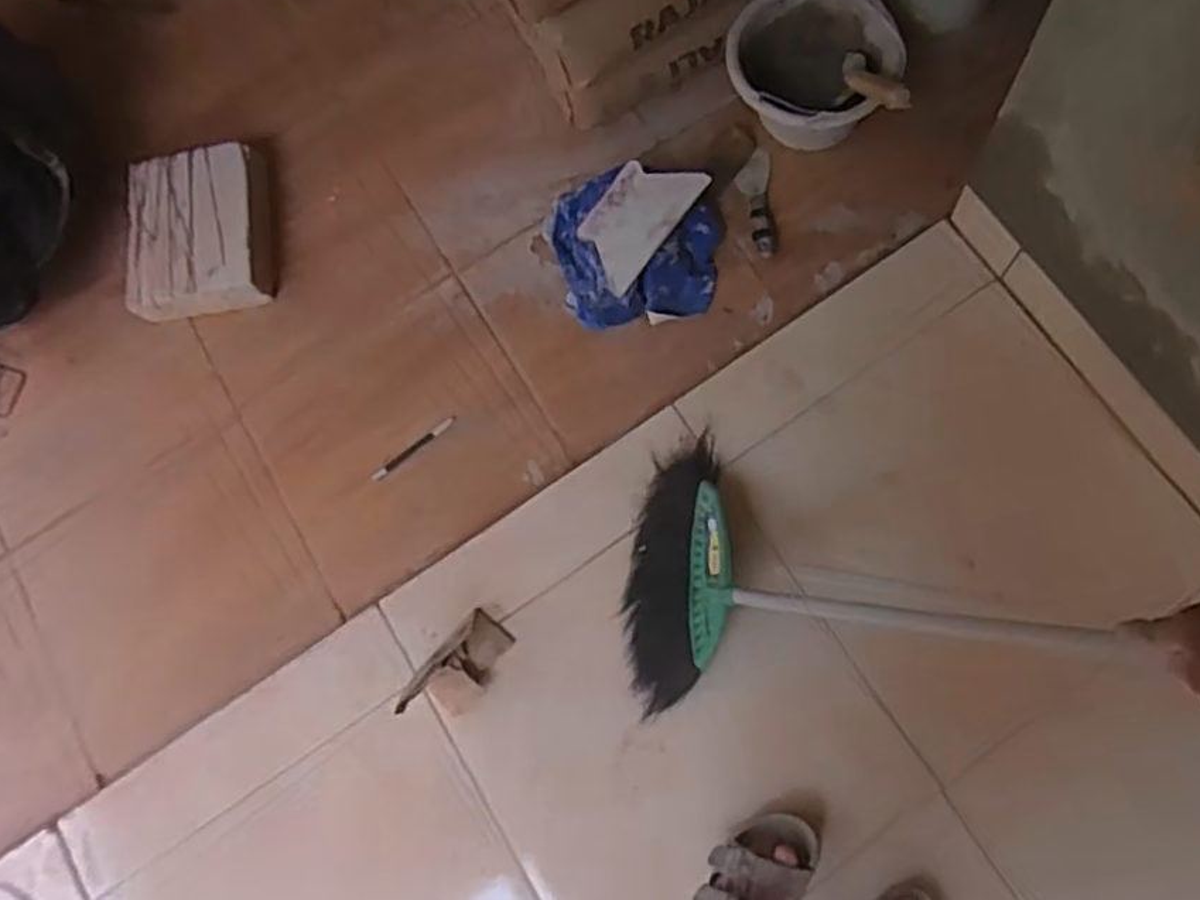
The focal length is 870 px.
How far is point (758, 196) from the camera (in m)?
1.398
